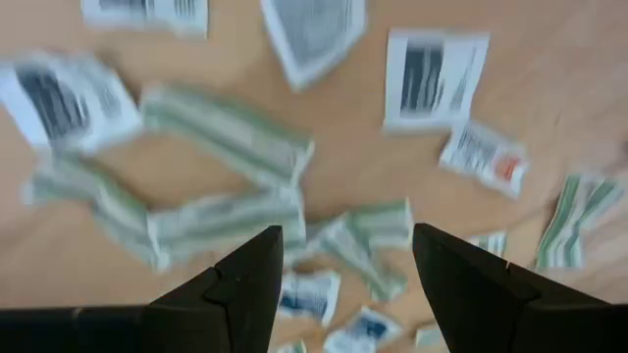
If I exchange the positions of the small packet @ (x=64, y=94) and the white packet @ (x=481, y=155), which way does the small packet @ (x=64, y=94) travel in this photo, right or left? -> right
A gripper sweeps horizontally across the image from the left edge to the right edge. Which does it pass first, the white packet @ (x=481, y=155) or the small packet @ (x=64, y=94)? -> the small packet
